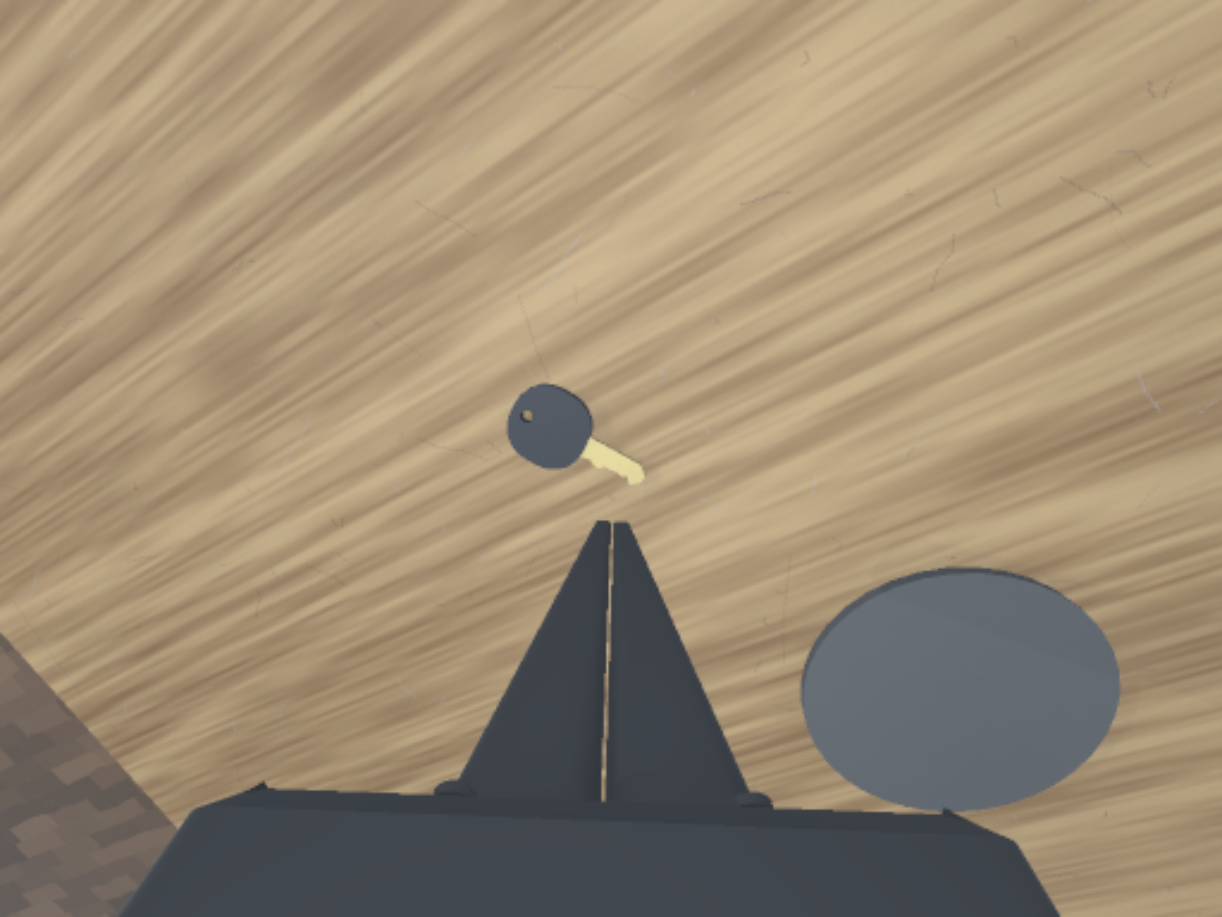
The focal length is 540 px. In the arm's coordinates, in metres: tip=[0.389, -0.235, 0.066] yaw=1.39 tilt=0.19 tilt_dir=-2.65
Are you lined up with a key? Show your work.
Key: pixel (562, 433)
Spot straight below the gripper: (628, 490)
Error right in the image: about -0.022 m
Error up in the image: about 0.018 m
Image right, in the arm's axes = (cos(yaw), sin(yaw)) = (cos(1.39), sin(1.39)) = (0.180, 0.984)
Image up, in the arm's axes = (-sin(yaw), cos(yaw)) = (-0.984, 0.180)
Move = error right * image right + error up * image up = -0.022 * (0.180, 0.984) + 0.018 * (-0.984, 0.180) = (-0.022, -0.018) m
Target = tip + move = (0.389, -0.235) + (-0.022, -0.018) = (0.367, -0.253) m
Distance to move = sqrt((-0.022)^2 + (-0.018)^2) = 0.028 m
Lined up (within 0.02 m)? 0.028 >= 0.02, so no
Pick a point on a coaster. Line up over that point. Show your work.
Coaster: pixel (960, 688)
Spot straight below the gripper: (628, 490)
Error right in the image: about 0.112 m
Error up in the image: about -0.059 m
Image right, in the arm's axes = (cos(yaw), sin(yaw)) = (cos(1.39), sin(1.39)) = (0.180, 0.984)
Image up, in the arm's axes = (-sin(yaw), cos(yaw)) = (-0.984, 0.180)
Move = error right * image right + error up * image up = 0.112 * (0.180, 0.984) + (-0.059) * (-0.984, 0.180) = (0.078, 0.100) m
Target = tip + move = (0.389, -0.235) + (0.078, 0.100) = (0.467, -0.135) m
Distance to move = sqrt(0.078^2 + 0.100^2) = 0.127 m
Lined up before moving (within 0.02 m)? 0.127 >= 0.02, so no
